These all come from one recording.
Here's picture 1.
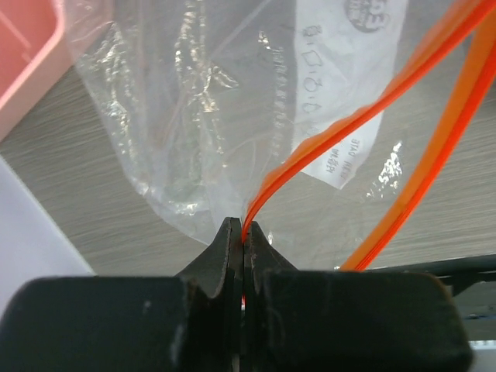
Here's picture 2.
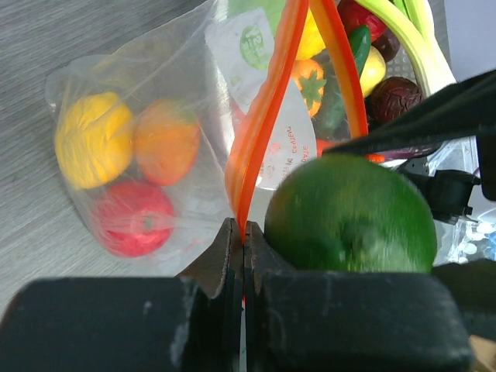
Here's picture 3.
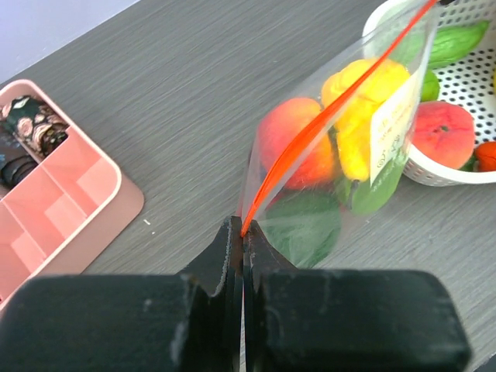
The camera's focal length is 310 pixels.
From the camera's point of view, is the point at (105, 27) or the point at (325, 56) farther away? The point at (105, 27)
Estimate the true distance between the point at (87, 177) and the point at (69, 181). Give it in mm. Approximately 31 mm
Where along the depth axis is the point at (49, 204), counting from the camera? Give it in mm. Approximately 408 mm
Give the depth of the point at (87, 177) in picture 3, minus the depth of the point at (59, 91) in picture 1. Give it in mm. 97 mm
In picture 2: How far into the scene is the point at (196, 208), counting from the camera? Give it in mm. Approximately 376 mm
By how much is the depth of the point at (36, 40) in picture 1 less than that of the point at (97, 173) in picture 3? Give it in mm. 125 mm
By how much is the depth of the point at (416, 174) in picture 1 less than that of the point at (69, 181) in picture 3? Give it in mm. 95 mm
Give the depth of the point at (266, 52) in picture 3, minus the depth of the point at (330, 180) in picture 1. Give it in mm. 135 mm
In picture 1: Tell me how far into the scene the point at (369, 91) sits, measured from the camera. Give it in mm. Approximately 269 mm
